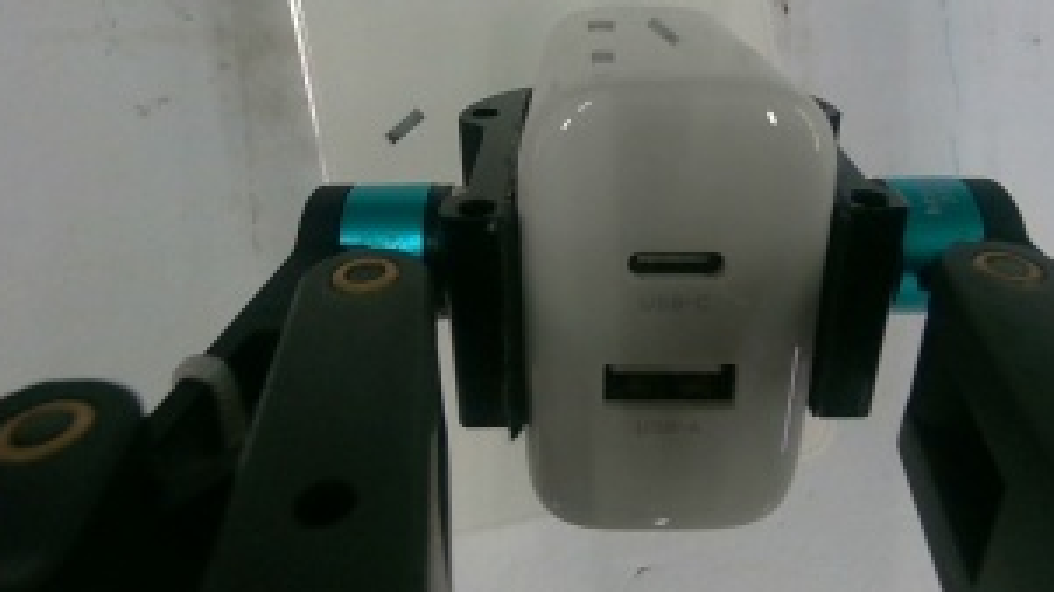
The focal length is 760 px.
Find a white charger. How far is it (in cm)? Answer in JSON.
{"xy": [677, 285], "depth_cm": 8.4}
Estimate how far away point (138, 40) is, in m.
0.160
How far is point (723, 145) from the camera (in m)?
0.078
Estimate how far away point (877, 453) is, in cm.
17.8
